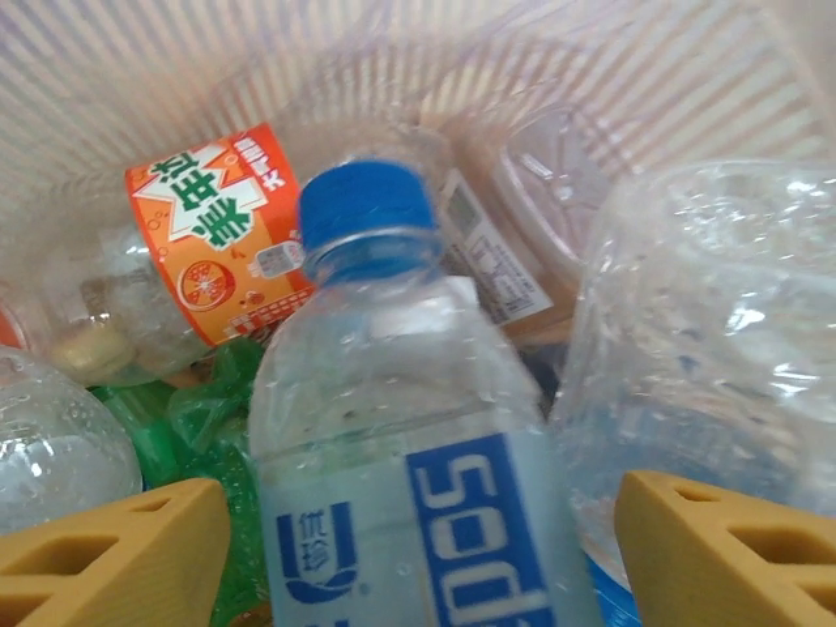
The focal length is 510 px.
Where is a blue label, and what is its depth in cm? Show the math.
Position in the image: (486, 575)
Endpoints: (426, 552), (528, 529)
Size in pixels = √((528 − 426)² + (552 − 529)²) = 105 px
Physical size ≈ 1.7 cm
Distance = focal length × physical size / size in pixels = 510 × 1.7 / 105 = 8.3 cm
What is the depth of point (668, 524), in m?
0.08
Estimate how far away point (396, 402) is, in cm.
9.1
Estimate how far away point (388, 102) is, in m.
0.24
